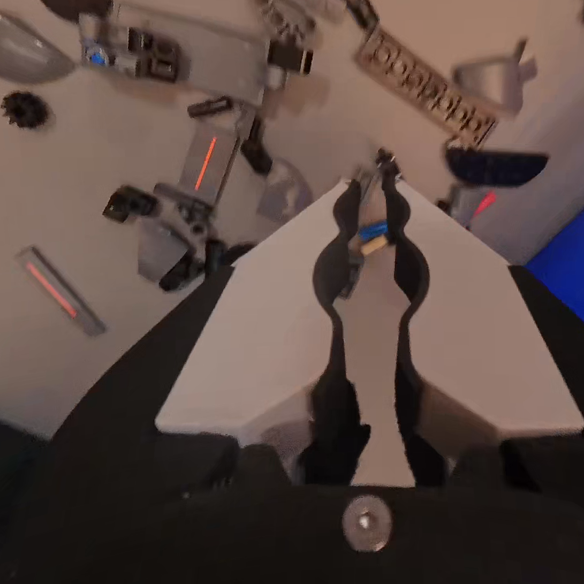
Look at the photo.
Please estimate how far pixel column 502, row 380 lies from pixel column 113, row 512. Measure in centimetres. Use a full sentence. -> Pixel column 502, row 380 and pixel column 113, row 512 sit about 5.7 centimetres from each other.
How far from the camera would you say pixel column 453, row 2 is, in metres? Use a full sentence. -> The range from the camera to pixel column 453, row 2 is 0.141 metres.
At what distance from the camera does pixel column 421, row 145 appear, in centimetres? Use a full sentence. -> The camera is separated from pixel column 421, row 145 by 17.3 centimetres.
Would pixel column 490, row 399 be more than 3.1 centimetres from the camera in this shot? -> Yes.
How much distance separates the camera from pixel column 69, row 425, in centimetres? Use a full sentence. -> The z-distance from the camera to pixel column 69, row 425 is 7.4 centimetres.
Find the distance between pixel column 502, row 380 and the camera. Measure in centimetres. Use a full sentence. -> From the viewpoint of this photo, pixel column 502, row 380 is 6.8 centimetres away.
